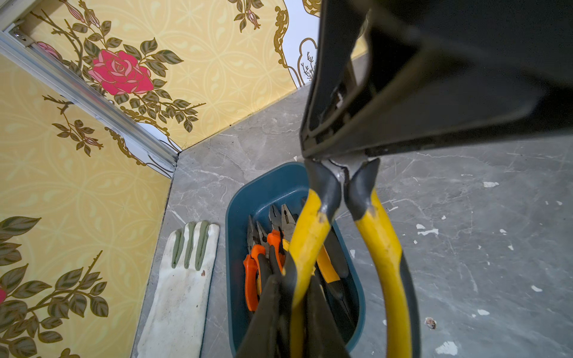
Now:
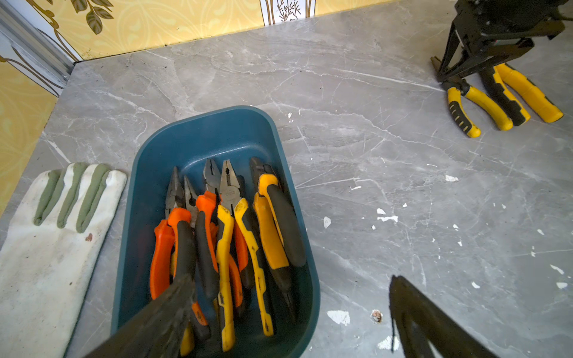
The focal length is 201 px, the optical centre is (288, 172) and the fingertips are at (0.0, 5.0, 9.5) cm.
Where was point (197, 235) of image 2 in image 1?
[271, 263]
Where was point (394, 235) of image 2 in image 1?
[437, 247]
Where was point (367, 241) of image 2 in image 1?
[410, 255]
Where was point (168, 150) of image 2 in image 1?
[244, 203]
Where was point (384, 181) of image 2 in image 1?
[419, 198]
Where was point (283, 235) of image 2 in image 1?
[330, 256]
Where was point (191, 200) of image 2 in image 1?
[263, 238]
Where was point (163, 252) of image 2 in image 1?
[251, 278]
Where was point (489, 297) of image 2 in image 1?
[555, 300]
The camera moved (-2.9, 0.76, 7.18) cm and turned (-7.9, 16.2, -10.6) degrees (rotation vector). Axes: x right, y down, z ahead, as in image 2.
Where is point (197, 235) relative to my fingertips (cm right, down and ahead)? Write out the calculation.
Same point in image 1: (271, 263)
Lens distortion: small
Without the rotation = (271, 263) rotated by (7.9, -16.2, 10.6) degrees = (199, 227)
Disparity in y = 227 − 235 = -8 px, too small to triangulate
Estimated depth ≈ 20.1 cm
Right of the camera ≈ -9.2 cm
Down from the camera ≈ 5.9 cm
Offset = (right, down, depth) − fingertips = (-9.2, 5.9, 20.1) − (0.0, 5.0, 9.5) = (-9.2, 0.9, 10.6) cm
Between the fingers? no
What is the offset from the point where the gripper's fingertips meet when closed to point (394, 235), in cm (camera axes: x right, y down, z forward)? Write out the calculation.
Same point in image 1: (437, 247)
Lens distortion: small
Without the rotation = (437, 247) rotated by (7.9, -16.2, 10.6) degrees = (348, 226)
Disparity in x = 348 − 394 = -46 px
Pixels from centre = 348 − 288 = 60 px
Depth = (focal length × move right − pixels from centre × move ahead) / disparity = (201 × (-2.9) − 60 × 7.18) / (-46) = (-582.9 − 430.8) / (-46) = -1013.7 / (-46) = 22.0 cm
Right of the camera ≈ 11.7 cm
Down from the camera ≈ 6.5 cm
Offset = (right, down, depth) − fingertips = (11.7, 6.5, 22.0) − (0.0, 5.0, 9.5) = (11.7, 1.5, 12.5) cm
Between the fingers? no
